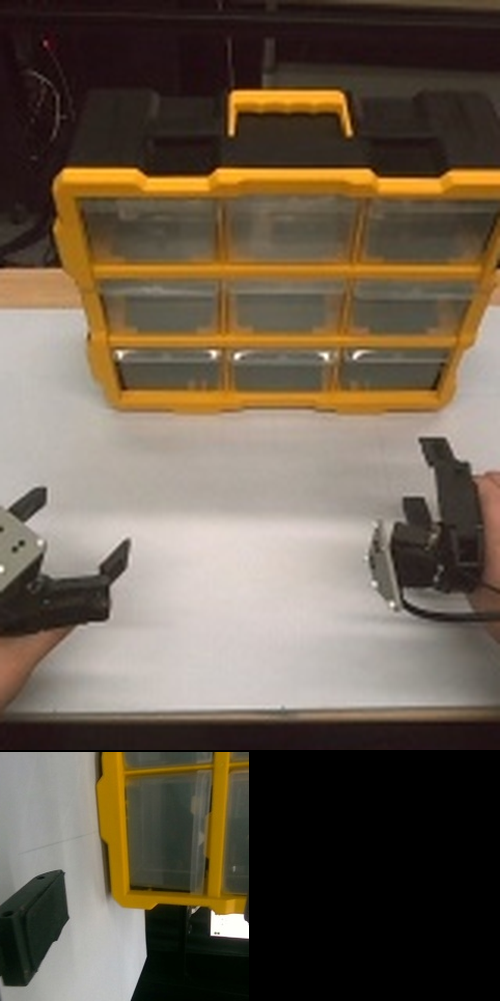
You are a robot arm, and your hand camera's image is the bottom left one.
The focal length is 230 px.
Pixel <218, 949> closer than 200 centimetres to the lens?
Yes.
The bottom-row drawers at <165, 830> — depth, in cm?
The camera is 22.2 centimetres from the bottom-row drawers at <165, 830>.
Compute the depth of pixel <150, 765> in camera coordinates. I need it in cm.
That's 20.8 centimetres.
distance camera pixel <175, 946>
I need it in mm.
1442 millimetres.
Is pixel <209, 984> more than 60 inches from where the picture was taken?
No.
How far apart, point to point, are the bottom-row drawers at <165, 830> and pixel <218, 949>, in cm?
About 133.0 centimetres.
